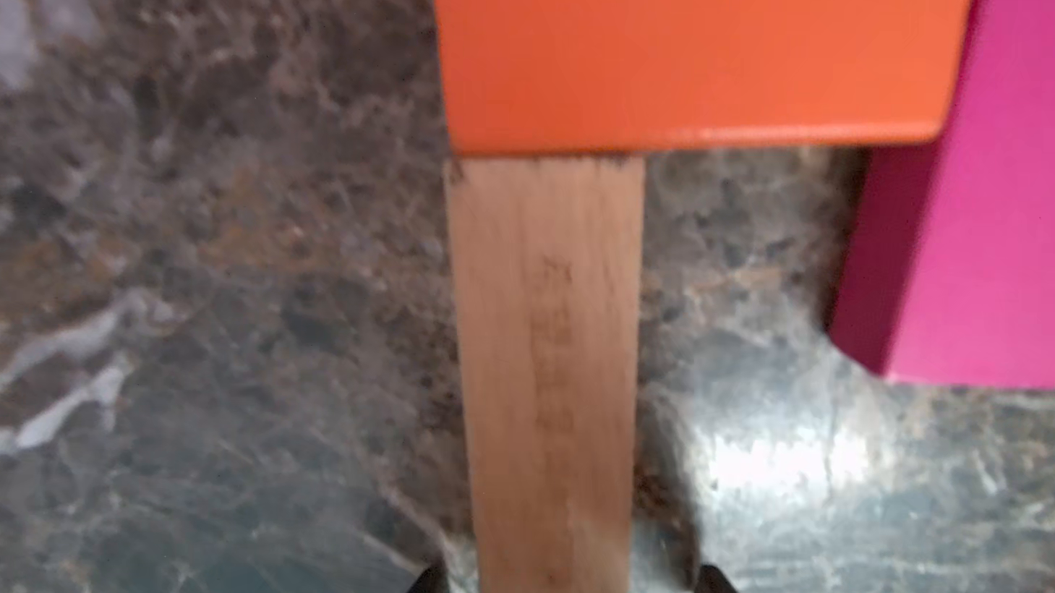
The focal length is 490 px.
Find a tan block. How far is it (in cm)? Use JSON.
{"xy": [550, 392], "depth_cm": 6.8}
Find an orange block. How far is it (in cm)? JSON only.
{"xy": [696, 16], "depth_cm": 5.4}
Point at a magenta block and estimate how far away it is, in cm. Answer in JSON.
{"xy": [1011, 158], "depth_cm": 6.0}
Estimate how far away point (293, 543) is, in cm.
9.3
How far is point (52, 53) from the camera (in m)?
0.066
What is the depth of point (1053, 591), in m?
0.102
